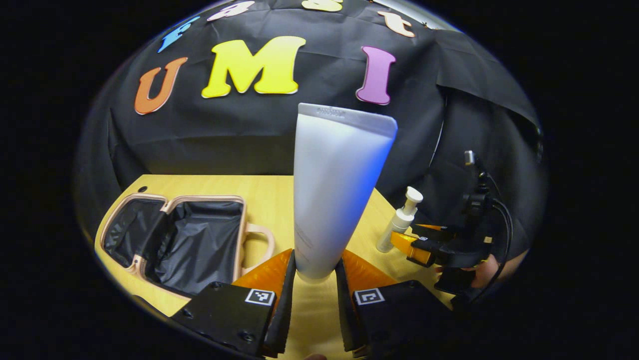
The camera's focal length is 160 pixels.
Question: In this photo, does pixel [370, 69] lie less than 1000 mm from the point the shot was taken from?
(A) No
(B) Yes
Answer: B

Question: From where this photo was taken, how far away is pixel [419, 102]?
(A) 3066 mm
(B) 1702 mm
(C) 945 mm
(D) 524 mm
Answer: D

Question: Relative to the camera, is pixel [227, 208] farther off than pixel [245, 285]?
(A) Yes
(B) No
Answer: A

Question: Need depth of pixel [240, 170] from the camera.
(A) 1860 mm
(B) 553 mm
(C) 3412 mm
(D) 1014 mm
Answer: B

